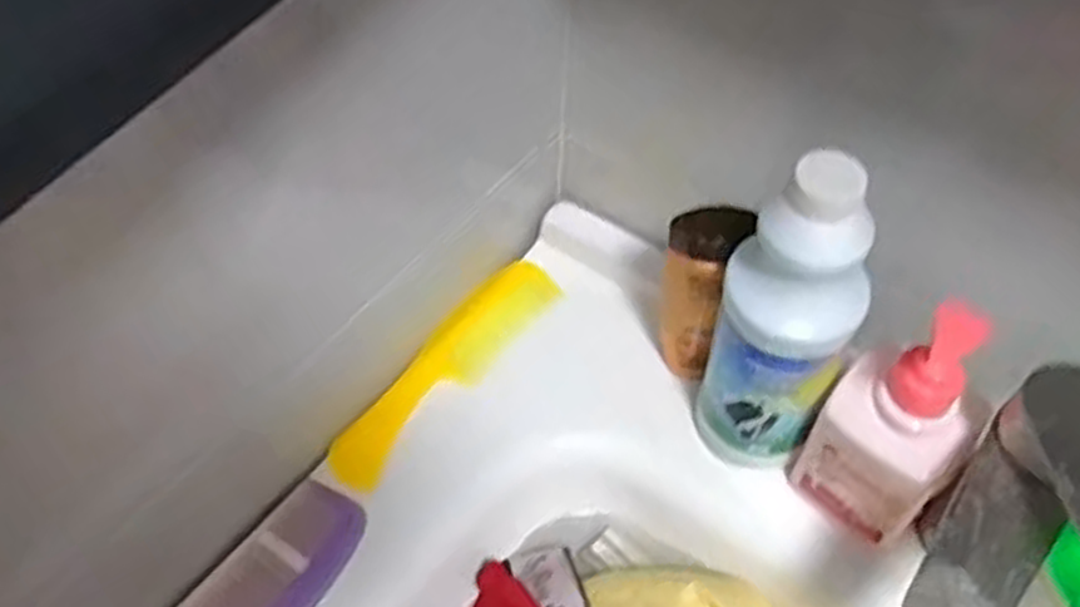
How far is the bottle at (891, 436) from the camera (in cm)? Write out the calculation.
Edges: (978, 313), (835, 517)
Actual size ≈ 11.9 cm
Size in pixels = √((978 − 835)² + (517 − 313)²) = 249 px
Focal length ≈ 970 px
Distance = focal length × actual size / size in pixels = 970 × 11.9 / 249 = 46.4 cm
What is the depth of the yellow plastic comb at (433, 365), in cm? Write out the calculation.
Edges: (541, 269), (336, 480)
Actual size ≈ 17.1 cm
Size in pixels = √((541 − 336)² + (480 − 269)²) = 294 px
Distance = focal length × actual size / size in pixels = 970 × 17.1 / 294 = 56.4 cm
